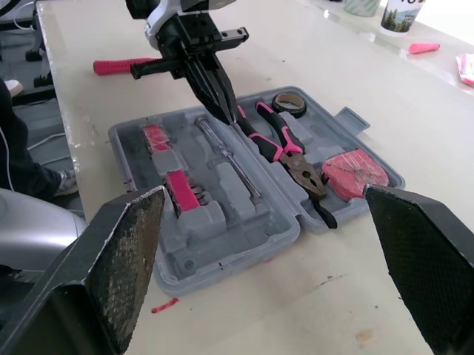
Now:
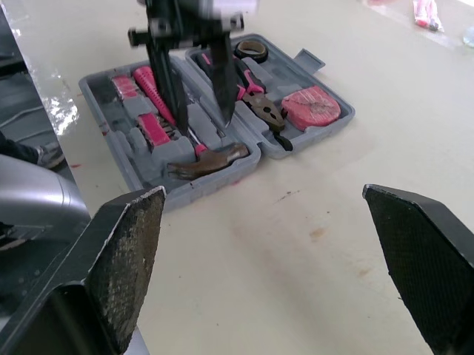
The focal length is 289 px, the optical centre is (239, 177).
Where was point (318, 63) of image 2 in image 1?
[362, 123]
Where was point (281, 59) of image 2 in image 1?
[321, 116]
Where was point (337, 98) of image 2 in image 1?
[384, 166]
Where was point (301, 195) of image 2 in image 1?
[345, 283]
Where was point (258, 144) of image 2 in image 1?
[297, 217]
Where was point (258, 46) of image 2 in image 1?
[296, 99]
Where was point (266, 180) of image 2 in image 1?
[305, 260]
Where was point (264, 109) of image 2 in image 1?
[303, 173]
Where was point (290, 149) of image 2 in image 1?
[334, 226]
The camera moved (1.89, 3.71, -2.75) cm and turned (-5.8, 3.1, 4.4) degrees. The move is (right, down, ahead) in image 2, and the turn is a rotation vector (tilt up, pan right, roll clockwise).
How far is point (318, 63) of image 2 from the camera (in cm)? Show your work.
Same point in image 1: (362, 123)
Lens distortion: small
Corrected for the turn = (362, 123) rotated by (5.8, -3.1, -4.4) degrees = (341, 85)
Disparity in x = 341 - 318 = 23 px
Pixels from centre = 341 - 239 = 102 px
Depth = (focal length * move right - pixels from centre * move ahead) / disparity = (289 * 1.89 - 102 * (-2.75)) / 23 = (546.21 - (-280.5)) / 23 = 826.71 / 23 = 35.9 cm
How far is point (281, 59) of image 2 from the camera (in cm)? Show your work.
Same point in image 1: (321, 116)
Lens distortion: small
Corrected for the turn = (321, 116) rotated by (5.8, -3.1, -4.4) degrees = (300, 80)
Disparity in y = 80 - 59 = 21 px
Pixels from centre = 80 - 177 = -97 px
Depth = (focal length * move down - pixels from centre * move ahead) / disparity = (289 * 3.71 - (-97) * (-2.75)) / 21 = (1072.19 - 266.75) / 21 = 805.44 / 21 = 38.4 cm
